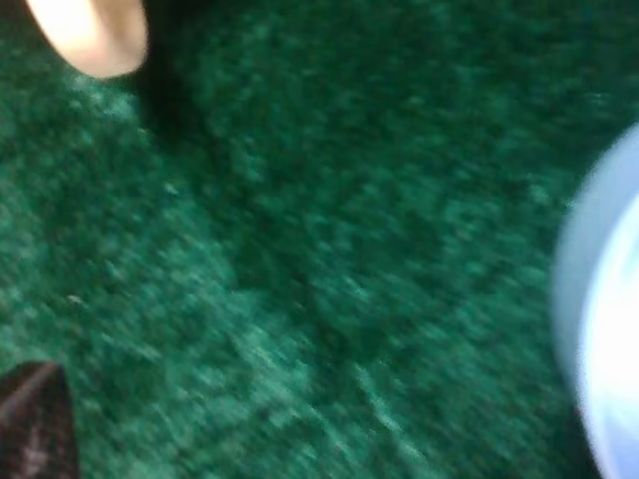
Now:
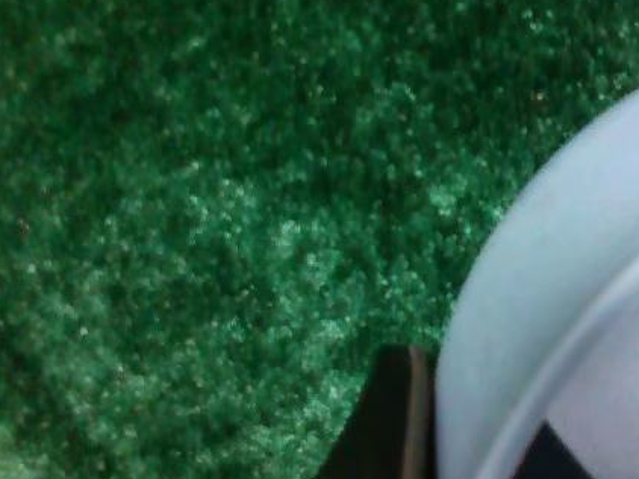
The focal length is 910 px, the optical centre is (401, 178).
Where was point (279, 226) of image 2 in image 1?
[447, 205]
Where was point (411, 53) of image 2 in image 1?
[529, 114]
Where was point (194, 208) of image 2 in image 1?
[402, 192]
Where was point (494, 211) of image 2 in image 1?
[567, 204]
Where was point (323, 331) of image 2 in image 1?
[465, 268]
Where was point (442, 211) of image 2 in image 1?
[538, 202]
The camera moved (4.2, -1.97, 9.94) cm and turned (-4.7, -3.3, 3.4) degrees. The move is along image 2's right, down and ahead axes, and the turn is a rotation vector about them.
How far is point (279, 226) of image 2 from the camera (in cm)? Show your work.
Same point in image 1: (447, 205)
Lens distortion: small
Without the rotation = (447, 205) rotated by (4.7, 3.3, -3.4) degrees = (499, 126)
Disparity in x = 499 - 279 = 220 px
Pixels from centre = 499 - 401 = 98 px
Depth = (focal length · move right - pixels from centre · move ahead) / disparity = (910 · 4.2 - 98 · 9.94) / 220 = (3822 - 974.12) / 220 = 2847.88 / 220 = 12.9 cm
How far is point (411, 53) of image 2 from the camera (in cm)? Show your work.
Same point in image 1: (529, 114)
Lens distortion: small
Without the rotation = (529, 114) rotated by (4.7, 3.3, -3.4) degrees = (578, 28)
Disparity in x = 578 - 411 = 167 px
Pixels from centre = 578 - 401 = 177 px
Depth = (focal length · move right - pixels from centre · move ahead) / disparity = (910 · 4.2 - 177 · 9.94) / 167 = (3822 - 1759.38) / 167 = 2062.62 / 167 = 12.4 cm
